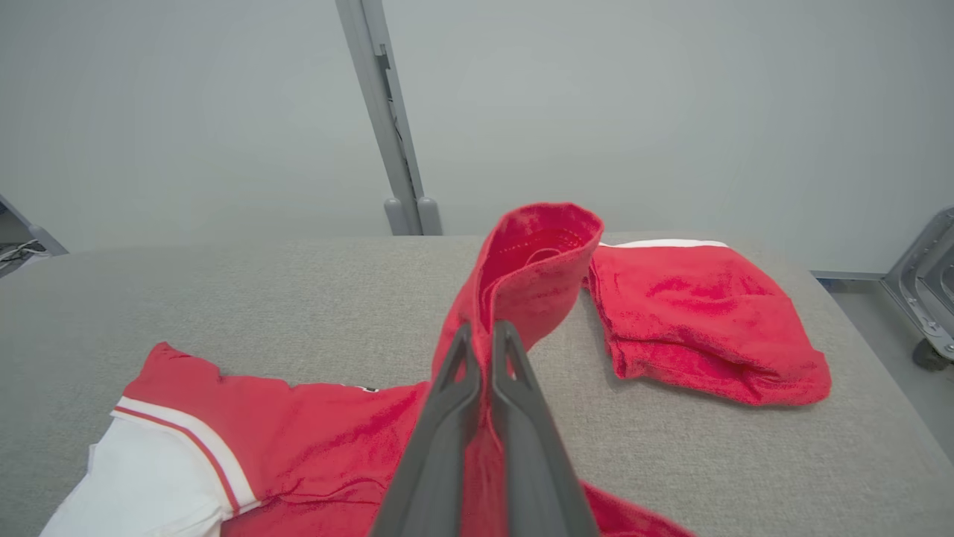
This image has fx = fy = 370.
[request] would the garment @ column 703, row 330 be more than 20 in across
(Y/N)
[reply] N
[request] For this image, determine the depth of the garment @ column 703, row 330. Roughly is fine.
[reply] 0.25 m
